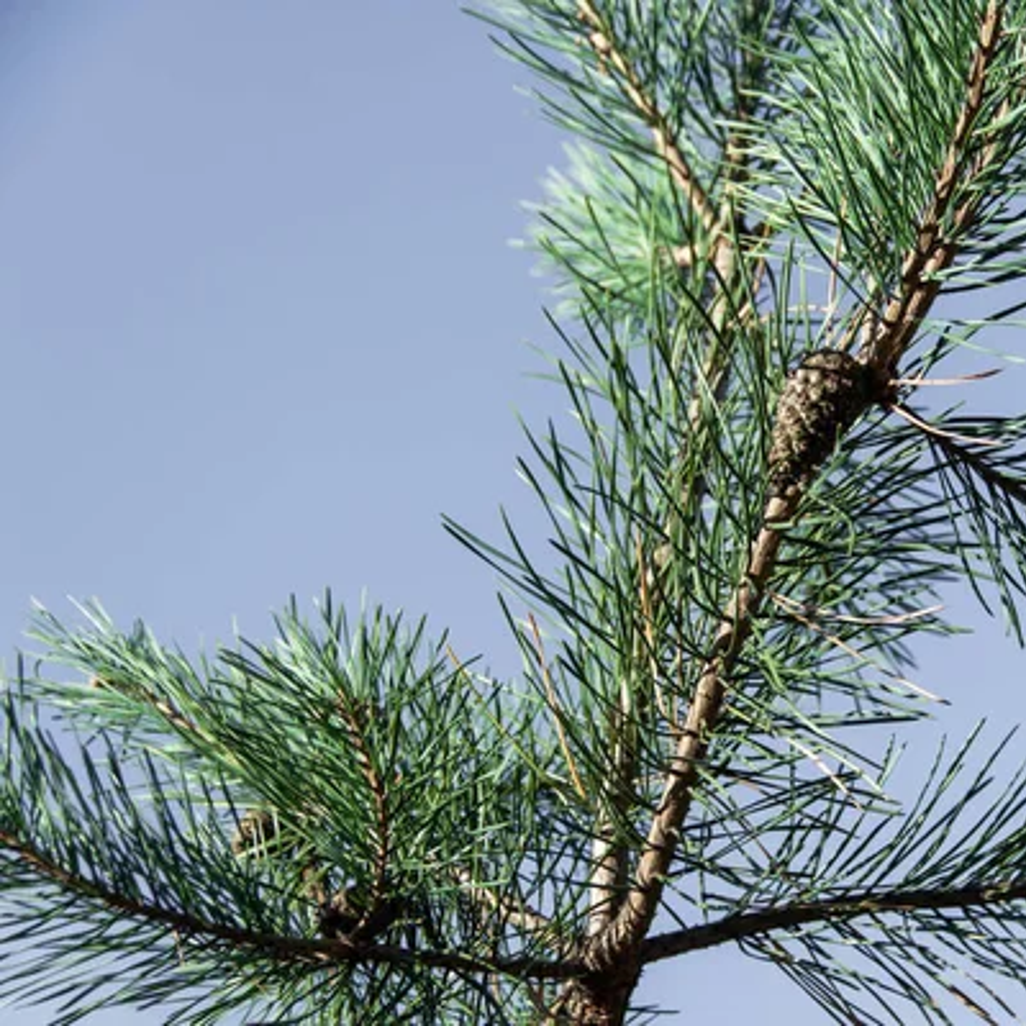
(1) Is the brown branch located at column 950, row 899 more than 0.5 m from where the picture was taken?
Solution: yep
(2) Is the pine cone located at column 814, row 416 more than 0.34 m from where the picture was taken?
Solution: yep
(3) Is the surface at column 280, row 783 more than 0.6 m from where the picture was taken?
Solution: yep
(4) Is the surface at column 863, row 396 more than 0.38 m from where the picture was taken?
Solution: yep
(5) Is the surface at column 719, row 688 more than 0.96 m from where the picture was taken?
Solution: nope
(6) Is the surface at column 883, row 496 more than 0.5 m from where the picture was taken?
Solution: yep
